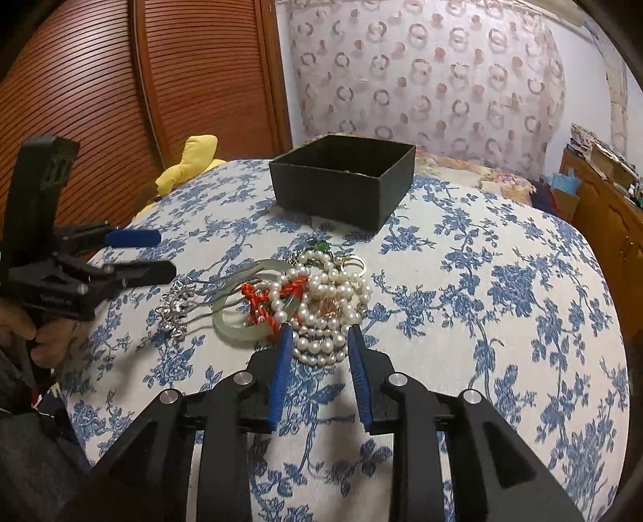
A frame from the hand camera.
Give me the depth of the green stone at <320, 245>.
Its depth is about 21.6 cm.
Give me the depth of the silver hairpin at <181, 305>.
Its depth is about 18.5 cm.
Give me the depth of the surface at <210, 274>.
Its depth is about 21.1 cm.
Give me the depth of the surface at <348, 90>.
Its depth is about 167.8 cm.
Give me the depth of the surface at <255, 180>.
Its depth is about 36.2 cm.
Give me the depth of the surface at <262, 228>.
Its depth is about 25.6 cm.
